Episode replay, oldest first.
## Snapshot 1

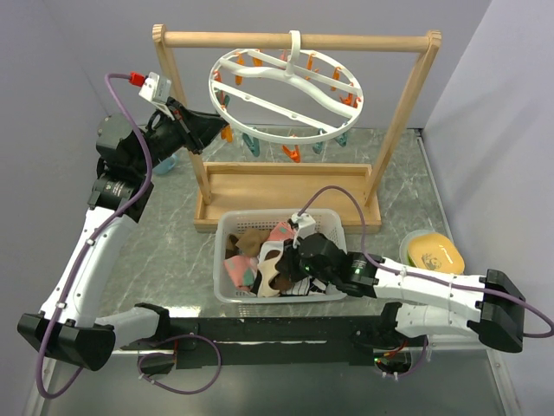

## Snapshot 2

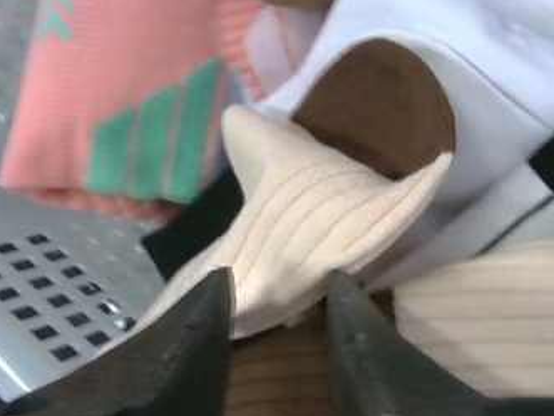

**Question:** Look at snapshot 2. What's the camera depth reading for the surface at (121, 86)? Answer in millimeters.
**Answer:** 218 mm.

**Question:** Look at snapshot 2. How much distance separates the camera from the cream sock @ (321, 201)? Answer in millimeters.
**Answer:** 163 mm.

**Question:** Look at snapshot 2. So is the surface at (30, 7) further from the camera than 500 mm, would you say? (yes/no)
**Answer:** No.

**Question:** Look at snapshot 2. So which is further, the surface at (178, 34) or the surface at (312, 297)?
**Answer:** The surface at (178, 34).

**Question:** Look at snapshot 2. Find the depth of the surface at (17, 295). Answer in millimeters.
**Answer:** 227 mm.

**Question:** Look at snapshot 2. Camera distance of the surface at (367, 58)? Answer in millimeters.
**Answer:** 177 mm.

